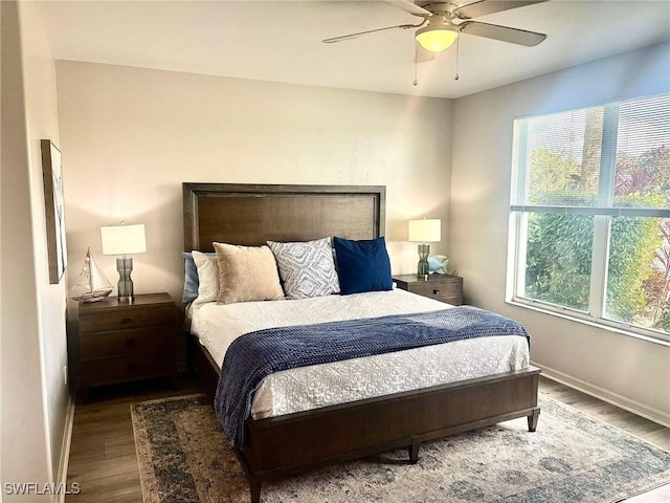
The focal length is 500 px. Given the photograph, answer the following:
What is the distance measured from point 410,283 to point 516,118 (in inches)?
69.0

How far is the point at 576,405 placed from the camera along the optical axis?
3.60m

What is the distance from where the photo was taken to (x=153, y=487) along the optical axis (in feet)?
8.34

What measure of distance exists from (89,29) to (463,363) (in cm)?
303

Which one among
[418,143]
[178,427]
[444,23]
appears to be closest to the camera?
[444,23]

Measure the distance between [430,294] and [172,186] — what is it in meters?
2.56

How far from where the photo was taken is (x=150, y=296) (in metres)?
3.97

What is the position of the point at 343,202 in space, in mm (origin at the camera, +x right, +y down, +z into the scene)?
(85, -464, 4715)

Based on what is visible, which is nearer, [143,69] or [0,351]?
[0,351]

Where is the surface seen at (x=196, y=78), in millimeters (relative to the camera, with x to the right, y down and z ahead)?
(-1149, -1435, 4102)

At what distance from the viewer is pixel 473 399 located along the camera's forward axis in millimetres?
2926

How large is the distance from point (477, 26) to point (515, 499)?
237 cm

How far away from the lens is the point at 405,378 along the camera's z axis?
2727 millimetres

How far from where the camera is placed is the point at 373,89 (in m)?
4.72

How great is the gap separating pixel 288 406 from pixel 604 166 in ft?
9.61

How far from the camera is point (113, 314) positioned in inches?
142

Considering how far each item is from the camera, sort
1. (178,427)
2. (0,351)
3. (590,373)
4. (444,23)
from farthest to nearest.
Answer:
(590,373), (178,427), (444,23), (0,351)

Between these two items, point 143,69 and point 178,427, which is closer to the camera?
point 178,427

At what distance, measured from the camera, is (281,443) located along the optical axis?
244cm

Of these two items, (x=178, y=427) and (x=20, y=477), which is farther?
(x=178, y=427)

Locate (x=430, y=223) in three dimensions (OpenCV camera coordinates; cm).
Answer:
(92, -27, 476)

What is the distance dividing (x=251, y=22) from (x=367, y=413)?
2302 mm

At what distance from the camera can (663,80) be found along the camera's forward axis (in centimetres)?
327
